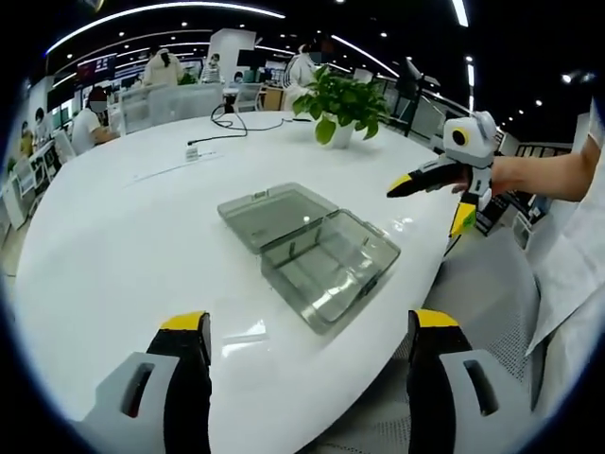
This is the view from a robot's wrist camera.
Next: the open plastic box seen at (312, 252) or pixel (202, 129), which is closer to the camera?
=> open plastic box seen at (312, 252)
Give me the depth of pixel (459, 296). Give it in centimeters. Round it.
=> 22
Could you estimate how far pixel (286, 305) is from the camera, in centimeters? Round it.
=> 22
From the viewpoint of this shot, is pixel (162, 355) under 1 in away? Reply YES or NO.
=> NO
